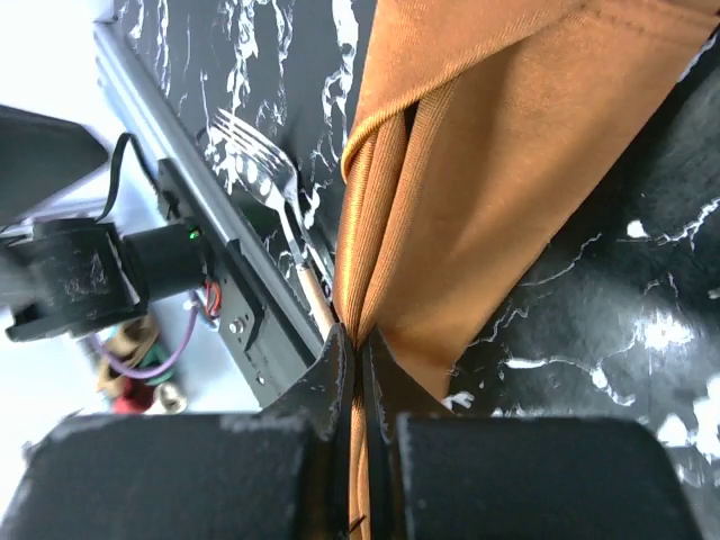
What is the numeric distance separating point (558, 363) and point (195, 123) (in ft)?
1.09

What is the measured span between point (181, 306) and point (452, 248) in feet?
1.59

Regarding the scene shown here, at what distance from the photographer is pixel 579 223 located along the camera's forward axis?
0.15 metres

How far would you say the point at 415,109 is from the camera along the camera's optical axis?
0.340 feet

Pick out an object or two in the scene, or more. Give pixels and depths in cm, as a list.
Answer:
- cloth (495, 169): 12.1 cm

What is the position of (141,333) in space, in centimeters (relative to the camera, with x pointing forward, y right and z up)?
(65.8, -33.6, -8.8)

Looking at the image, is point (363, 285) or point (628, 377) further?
point (628, 377)

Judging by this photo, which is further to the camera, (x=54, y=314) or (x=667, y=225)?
(x=54, y=314)

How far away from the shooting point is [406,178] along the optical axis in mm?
111

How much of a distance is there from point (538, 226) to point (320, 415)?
0.10 meters

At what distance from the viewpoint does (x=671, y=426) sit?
3.2 centimetres

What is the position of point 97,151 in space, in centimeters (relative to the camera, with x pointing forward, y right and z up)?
(12.7, -7.8, 3.6)

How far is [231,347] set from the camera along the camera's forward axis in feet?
1.44

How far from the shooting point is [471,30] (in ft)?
0.30

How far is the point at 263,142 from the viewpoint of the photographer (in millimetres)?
291

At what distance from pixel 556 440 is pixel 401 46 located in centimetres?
8.8

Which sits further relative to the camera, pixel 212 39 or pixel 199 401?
pixel 199 401

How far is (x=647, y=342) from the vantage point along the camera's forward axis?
14.6 centimetres
